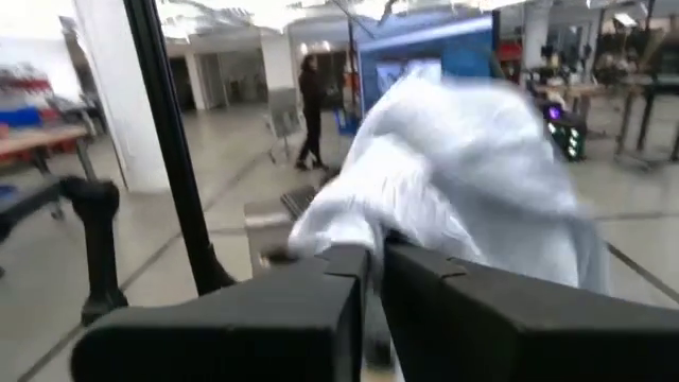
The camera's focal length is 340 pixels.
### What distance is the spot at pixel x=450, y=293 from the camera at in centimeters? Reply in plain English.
Seen from the camera, the spot at pixel x=450, y=293 lies at a depth of 6.2 cm.

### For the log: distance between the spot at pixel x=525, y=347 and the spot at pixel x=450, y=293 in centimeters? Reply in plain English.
Straight-line distance, the spot at pixel x=525, y=347 to the spot at pixel x=450, y=293: 1.9 cm.

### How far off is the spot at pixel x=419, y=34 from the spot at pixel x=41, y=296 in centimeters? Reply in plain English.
The real-world distance between the spot at pixel x=41, y=296 and the spot at pixel x=419, y=34 is approximately 312.5 cm.

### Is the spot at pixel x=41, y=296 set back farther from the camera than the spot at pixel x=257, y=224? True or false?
True.

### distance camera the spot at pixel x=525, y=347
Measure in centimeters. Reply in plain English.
Relative to the camera, the spot at pixel x=525, y=347 sits at a depth of 4.3 cm.

